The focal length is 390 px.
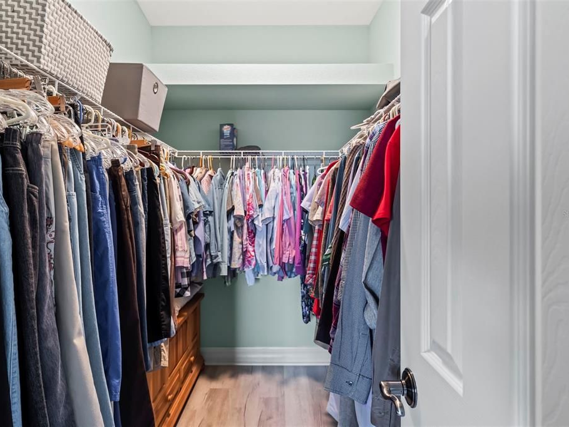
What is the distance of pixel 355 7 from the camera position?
9.20 ft

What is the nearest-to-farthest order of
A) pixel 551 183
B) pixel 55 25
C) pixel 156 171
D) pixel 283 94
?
pixel 551 183, pixel 55 25, pixel 156 171, pixel 283 94

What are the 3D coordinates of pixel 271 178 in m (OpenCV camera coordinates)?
(-0.10, -0.25, 2.75)

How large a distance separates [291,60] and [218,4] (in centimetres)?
67

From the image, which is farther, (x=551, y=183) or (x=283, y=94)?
(x=283, y=94)

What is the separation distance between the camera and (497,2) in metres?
0.48

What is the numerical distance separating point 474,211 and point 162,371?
2.00 m

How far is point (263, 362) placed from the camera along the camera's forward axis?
128 inches

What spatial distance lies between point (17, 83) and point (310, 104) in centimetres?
230

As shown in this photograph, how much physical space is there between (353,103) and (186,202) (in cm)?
158

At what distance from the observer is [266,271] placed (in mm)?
2750

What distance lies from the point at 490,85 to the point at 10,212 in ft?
2.85

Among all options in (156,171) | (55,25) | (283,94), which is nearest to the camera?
(55,25)

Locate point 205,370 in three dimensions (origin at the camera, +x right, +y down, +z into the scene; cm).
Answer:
(-63, 126, 309)

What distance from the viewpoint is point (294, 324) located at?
330cm

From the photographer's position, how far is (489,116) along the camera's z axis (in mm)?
494

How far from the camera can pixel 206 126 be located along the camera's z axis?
10.6ft

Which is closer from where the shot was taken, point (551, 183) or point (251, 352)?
point (551, 183)

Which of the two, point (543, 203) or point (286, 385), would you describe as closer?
point (543, 203)

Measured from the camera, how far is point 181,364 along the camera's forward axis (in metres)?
2.54

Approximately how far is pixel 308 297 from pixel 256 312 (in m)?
0.93

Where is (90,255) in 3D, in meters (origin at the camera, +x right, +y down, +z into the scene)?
(-0.54, 0.12, 1.05)

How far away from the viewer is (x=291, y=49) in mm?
3072
